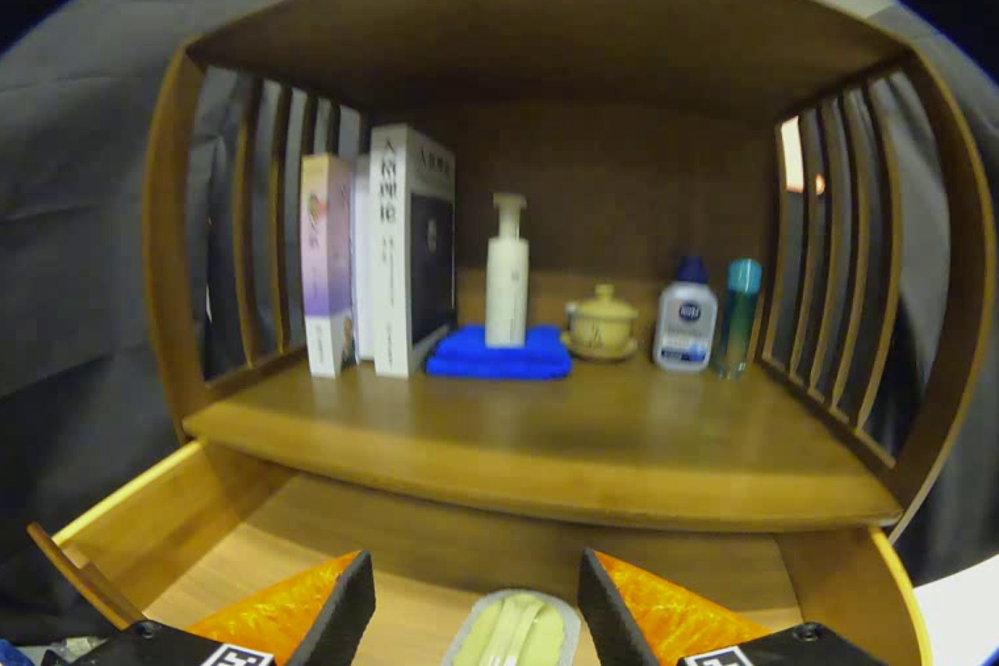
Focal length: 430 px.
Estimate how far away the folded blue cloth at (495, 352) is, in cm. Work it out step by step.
Physical size: about 12.9 cm
Edge pixels: (433, 352), (567, 352)
Size in pixels = 567 - 433 = 134 px
Depth = focal length * physical size / size in pixels = 430 * 12.9 / 134 = 41.4 cm
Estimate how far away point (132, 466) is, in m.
0.684
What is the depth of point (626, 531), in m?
0.340
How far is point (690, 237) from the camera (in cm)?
45.3
